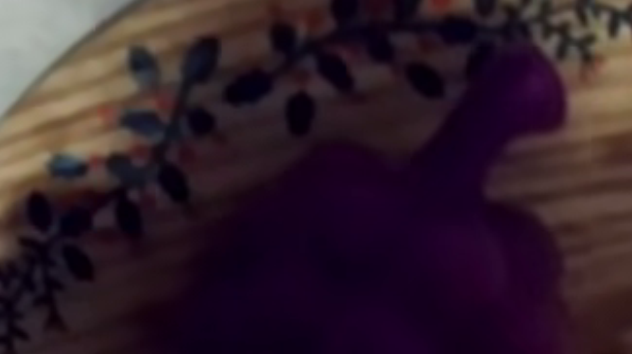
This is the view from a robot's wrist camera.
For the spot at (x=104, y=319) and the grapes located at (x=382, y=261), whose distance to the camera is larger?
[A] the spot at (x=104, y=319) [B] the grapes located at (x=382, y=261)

[A] the spot at (x=104, y=319)

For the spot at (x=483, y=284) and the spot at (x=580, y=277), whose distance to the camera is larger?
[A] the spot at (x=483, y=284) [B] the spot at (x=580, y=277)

[B] the spot at (x=580, y=277)

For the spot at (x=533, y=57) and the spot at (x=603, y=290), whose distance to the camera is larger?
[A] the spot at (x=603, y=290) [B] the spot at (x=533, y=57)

[A] the spot at (x=603, y=290)

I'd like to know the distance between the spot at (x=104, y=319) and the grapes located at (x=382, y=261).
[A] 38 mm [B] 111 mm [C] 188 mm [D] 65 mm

[D] 65 mm

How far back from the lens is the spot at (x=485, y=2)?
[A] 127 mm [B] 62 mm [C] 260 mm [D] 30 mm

[A] 127 mm

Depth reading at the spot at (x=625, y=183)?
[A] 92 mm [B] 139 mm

[B] 139 mm

